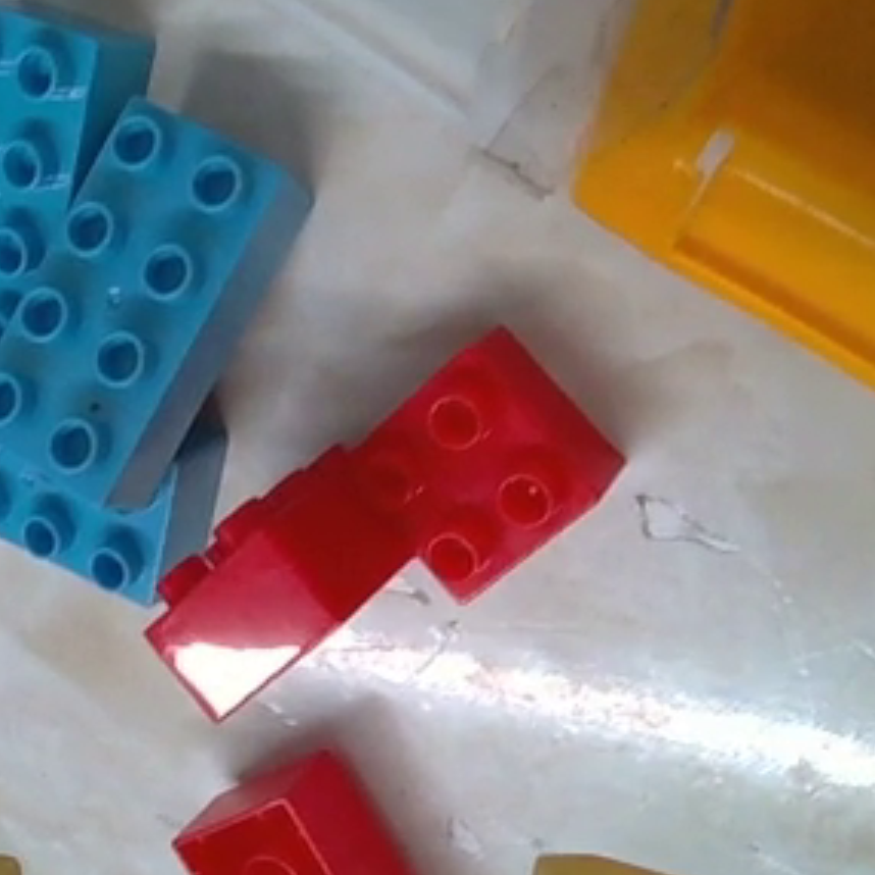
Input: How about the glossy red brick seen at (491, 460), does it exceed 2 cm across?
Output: Yep.
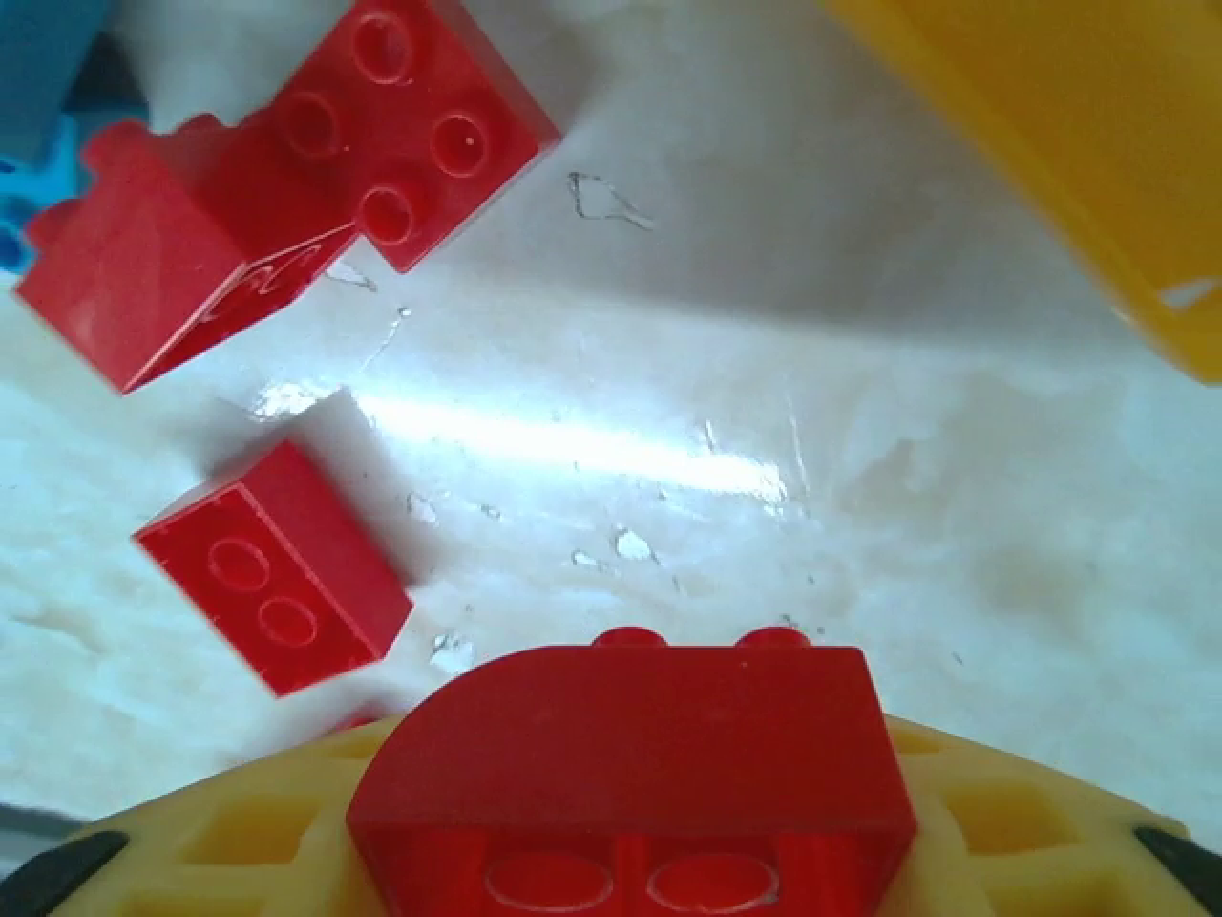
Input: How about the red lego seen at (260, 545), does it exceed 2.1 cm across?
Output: Yep.
